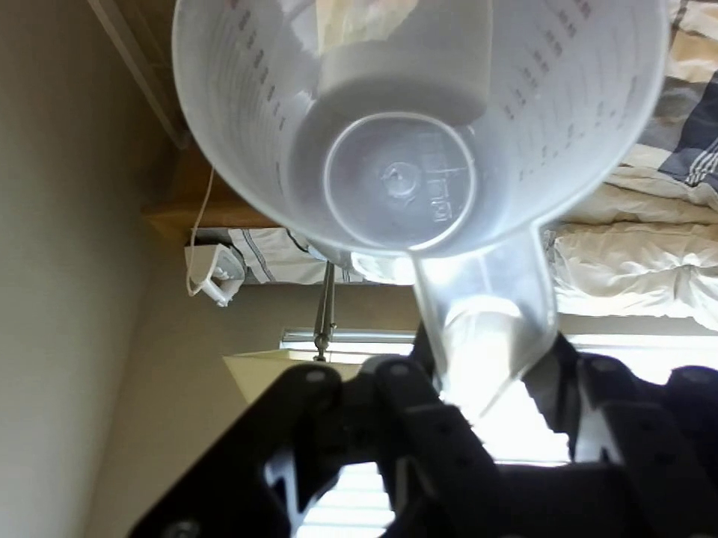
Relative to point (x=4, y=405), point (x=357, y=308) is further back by 1.8 feet.
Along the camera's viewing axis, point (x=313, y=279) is 5.1 feet out.
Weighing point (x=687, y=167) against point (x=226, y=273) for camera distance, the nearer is point (x=687, y=167).
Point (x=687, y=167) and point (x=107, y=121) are 4.5 feet apart.
